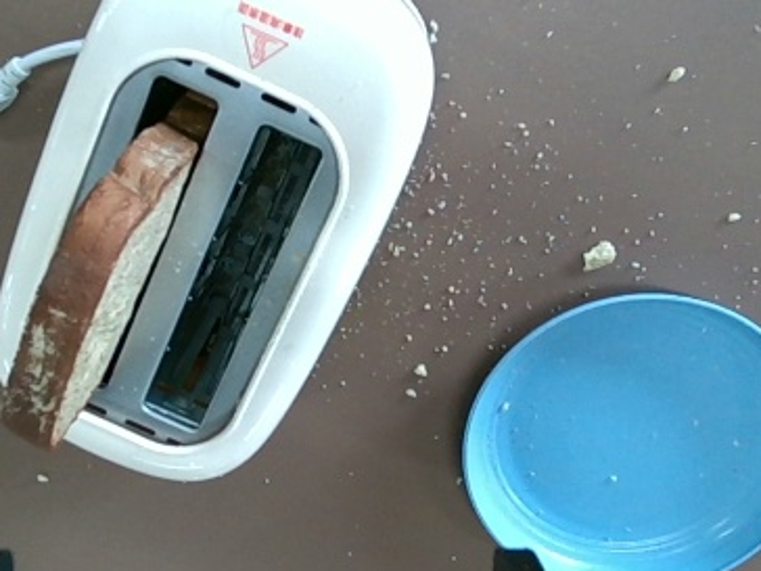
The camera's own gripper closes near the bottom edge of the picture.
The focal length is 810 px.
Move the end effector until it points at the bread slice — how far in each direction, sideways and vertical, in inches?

1.9 to the left and 2.4 up

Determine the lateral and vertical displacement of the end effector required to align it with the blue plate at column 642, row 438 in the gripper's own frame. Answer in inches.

8.3 to the right and 2.8 down

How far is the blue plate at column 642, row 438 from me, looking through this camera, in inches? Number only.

19.0

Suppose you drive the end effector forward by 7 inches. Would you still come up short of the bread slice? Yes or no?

No.

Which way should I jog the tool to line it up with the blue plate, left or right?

right

